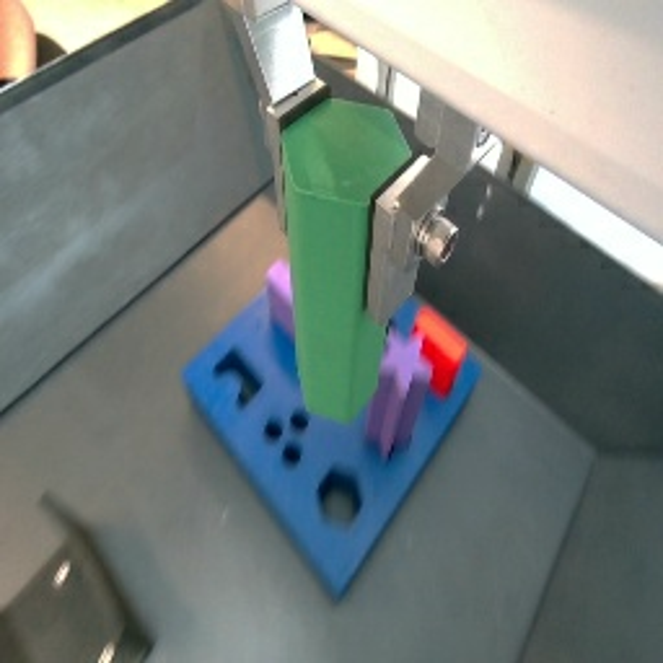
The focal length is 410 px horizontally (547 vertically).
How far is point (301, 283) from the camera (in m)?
0.14
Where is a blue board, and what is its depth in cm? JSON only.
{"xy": [389, 506], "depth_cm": 37.0}
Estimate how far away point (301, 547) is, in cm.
35.9
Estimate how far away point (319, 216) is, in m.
0.12
